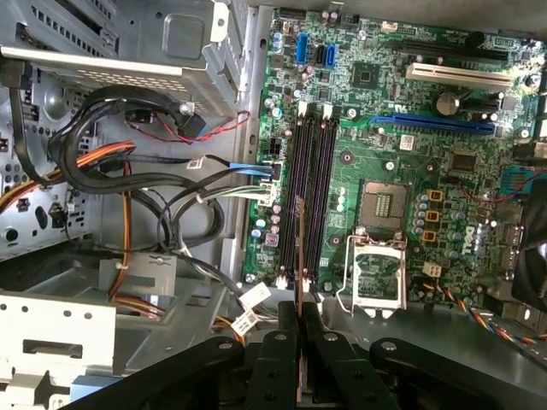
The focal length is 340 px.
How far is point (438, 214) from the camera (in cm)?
29.9
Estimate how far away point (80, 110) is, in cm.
20.9
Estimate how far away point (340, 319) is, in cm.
29.1
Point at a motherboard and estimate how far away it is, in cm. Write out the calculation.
Position in the image: (396, 124)
Edge pixels: (372, 307), (416, 25)
Size in pixels = sqrt((416 - 372)^2 + (307 - 25)^2) = 285 px
Actual size: about 24.5 cm
Distance = focal length * actual size / size in pixels = 340 * 24.5 / 285 = 29.2 cm
